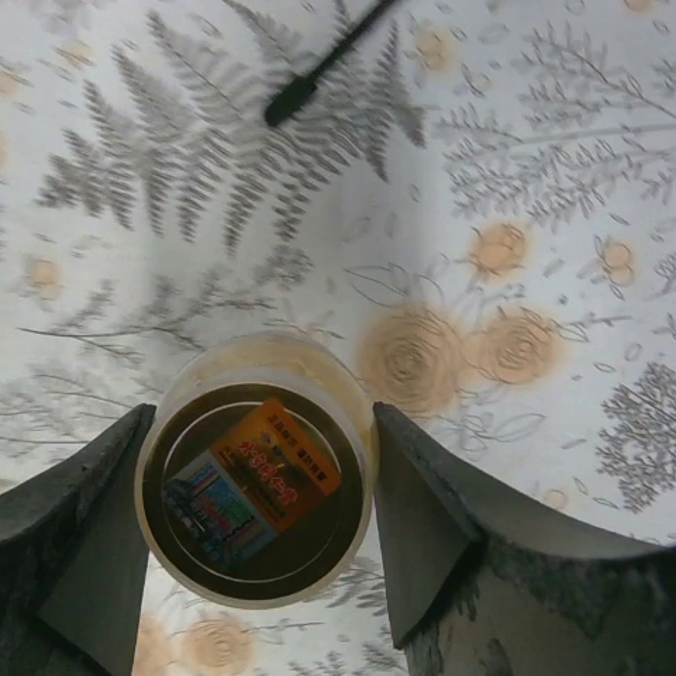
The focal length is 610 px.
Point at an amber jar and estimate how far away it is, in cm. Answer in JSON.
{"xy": [262, 364], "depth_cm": 11.0}
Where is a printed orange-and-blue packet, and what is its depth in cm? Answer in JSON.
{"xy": [254, 480], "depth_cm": 10.4}
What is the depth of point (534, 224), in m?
0.23
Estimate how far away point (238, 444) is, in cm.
10.4
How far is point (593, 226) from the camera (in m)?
0.23
